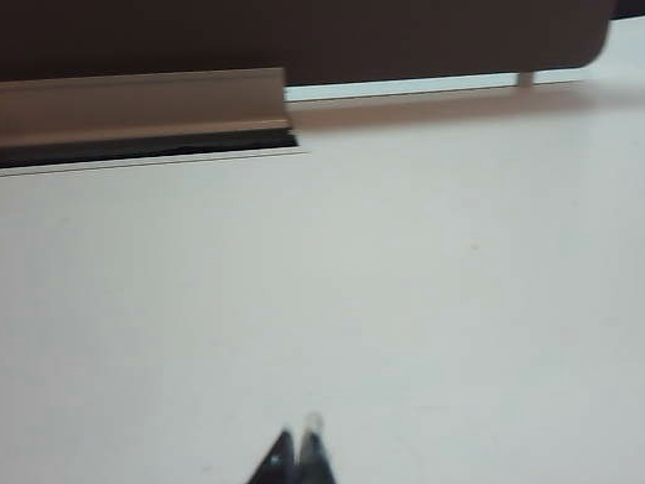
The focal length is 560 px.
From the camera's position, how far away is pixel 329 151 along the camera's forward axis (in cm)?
56.2

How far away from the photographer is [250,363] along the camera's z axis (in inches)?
12.48

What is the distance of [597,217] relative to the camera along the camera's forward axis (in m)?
0.438

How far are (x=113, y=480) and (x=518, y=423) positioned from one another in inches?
7.46

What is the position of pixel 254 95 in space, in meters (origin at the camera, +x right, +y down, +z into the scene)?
(-0.076, -0.163, 0.630)

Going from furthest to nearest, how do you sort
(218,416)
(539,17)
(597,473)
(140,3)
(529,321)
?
(539,17) → (140,3) → (529,321) → (218,416) → (597,473)

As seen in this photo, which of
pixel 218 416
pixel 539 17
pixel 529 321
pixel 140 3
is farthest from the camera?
pixel 539 17

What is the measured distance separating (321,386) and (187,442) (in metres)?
0.071

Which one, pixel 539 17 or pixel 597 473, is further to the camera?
pixel 539 17

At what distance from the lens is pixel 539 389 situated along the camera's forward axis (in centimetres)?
29.1

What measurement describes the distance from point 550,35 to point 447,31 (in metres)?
0.138

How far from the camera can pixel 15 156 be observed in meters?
0.572

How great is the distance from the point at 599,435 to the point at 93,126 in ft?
1.849

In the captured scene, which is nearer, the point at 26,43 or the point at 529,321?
the point at 529,321

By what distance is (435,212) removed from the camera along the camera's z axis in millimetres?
452

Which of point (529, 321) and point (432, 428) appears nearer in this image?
point (432, 428)

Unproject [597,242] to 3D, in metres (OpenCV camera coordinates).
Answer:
(0.204, 0.000, 0.408)

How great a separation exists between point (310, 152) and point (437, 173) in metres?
0.132

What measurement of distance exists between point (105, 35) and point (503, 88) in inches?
18.82

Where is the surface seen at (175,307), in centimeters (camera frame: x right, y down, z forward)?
(-9.2, 4.1, 36.1)

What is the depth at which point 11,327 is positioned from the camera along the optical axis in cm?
35.1

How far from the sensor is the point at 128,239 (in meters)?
0.434

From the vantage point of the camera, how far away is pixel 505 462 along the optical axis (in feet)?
0.840
